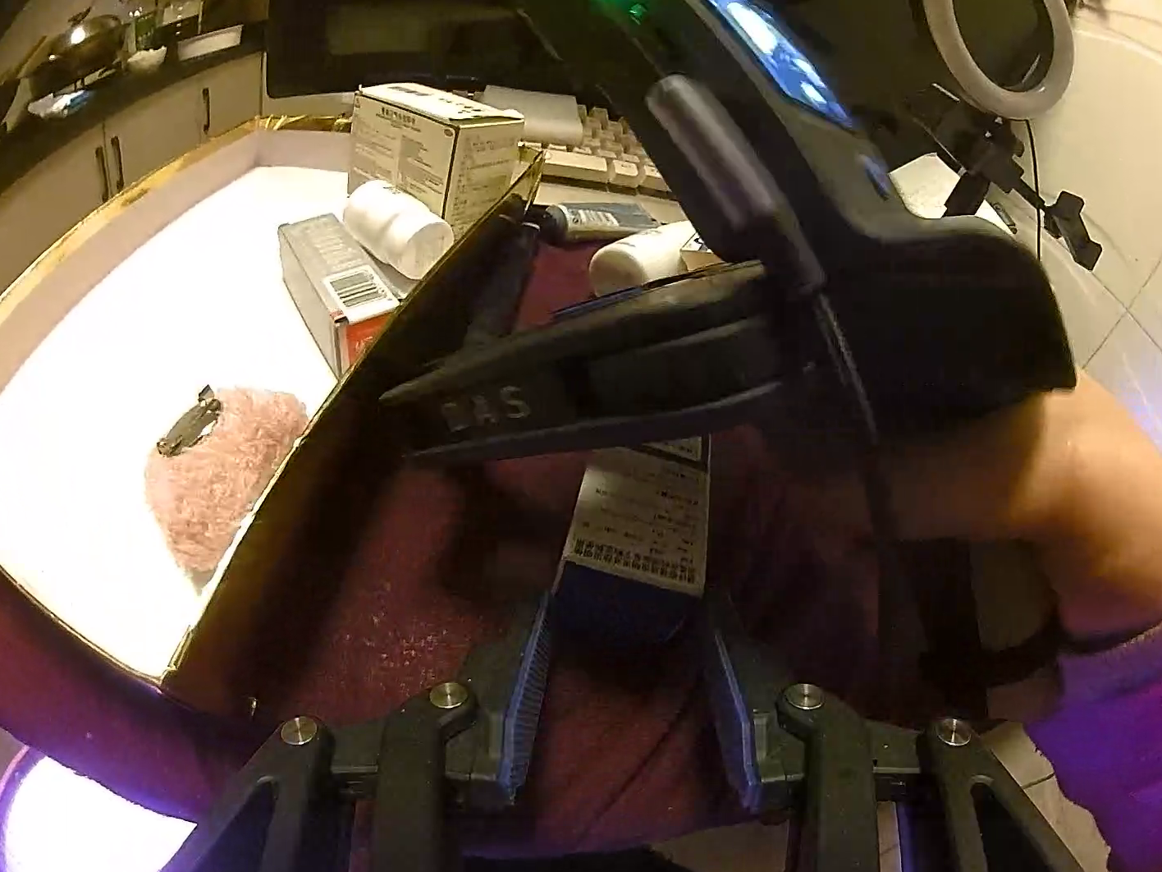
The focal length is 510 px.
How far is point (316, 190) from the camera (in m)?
0.23
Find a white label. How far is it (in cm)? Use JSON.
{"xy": [639, 514], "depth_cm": 12.2}
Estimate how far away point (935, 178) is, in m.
0.33
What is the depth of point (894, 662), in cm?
10.9
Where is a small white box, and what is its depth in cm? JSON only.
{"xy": [444, 148], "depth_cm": 17.8}
